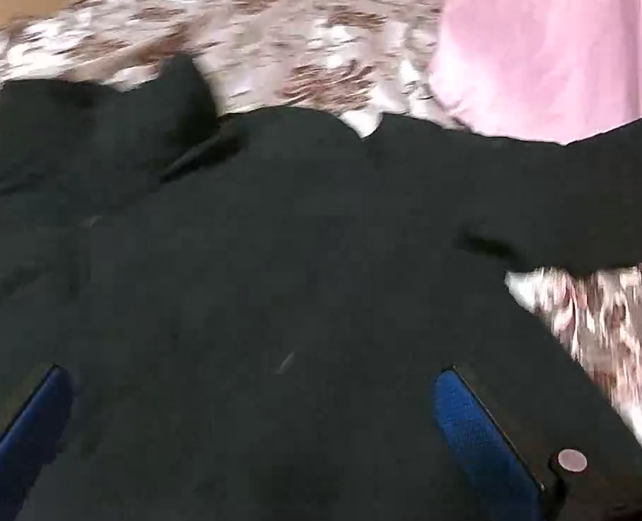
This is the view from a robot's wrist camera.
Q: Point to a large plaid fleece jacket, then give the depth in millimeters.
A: I can't find the large plaid fleece jacket in this picture.
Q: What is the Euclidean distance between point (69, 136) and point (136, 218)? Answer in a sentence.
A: The distance separating point (69, 136) and point (136, 218) is roughly 104 millimeters.
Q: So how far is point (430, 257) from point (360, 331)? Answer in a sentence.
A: Going straight from point (430, 257) to point (360, 331) covers 87 millimeters.
